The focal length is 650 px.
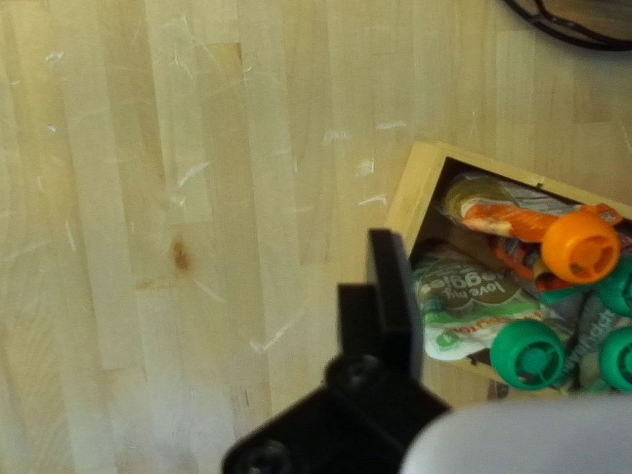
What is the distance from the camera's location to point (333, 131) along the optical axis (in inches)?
17.02

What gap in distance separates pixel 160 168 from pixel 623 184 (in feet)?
1.065

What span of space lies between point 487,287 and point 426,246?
0.069m

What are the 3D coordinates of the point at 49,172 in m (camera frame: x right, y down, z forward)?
(-0.169, -0.041, 0.415)

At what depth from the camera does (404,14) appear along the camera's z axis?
1.385 feet

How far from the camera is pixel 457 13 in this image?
42.7cm

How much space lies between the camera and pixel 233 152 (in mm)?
427

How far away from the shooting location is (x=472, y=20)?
1.406 ft

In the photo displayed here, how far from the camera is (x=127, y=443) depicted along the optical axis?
460 millimetres

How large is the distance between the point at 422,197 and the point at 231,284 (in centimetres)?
14.5

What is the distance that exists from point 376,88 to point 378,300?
12.50 inches

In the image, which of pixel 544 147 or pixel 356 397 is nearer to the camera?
pixel 356 397

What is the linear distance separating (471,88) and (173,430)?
0.316 metres

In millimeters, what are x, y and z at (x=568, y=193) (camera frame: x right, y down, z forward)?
(149, -26, 382)

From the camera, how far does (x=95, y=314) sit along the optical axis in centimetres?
43.8

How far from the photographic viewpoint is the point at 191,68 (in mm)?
413

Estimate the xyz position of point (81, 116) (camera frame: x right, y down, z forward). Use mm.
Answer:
(-147, -76, 410)

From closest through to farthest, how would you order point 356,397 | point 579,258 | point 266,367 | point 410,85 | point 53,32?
point 356,397, point 579,258, point 53,32, point 410,85, point 266,367

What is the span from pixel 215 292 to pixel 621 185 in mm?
299

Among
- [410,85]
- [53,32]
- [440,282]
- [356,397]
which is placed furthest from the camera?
[410,85]

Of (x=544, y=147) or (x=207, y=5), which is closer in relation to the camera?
(x=207, y=5)

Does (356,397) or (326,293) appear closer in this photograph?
(356,397)

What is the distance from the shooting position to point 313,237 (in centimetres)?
44.6
